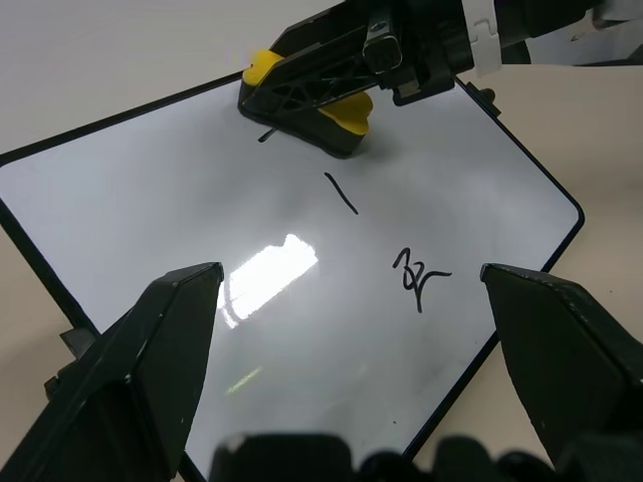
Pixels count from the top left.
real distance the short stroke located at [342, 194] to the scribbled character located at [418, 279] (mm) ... 59
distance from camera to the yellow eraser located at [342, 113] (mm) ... 200
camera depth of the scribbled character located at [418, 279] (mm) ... 200
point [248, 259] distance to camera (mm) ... 173
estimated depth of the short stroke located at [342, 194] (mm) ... 203
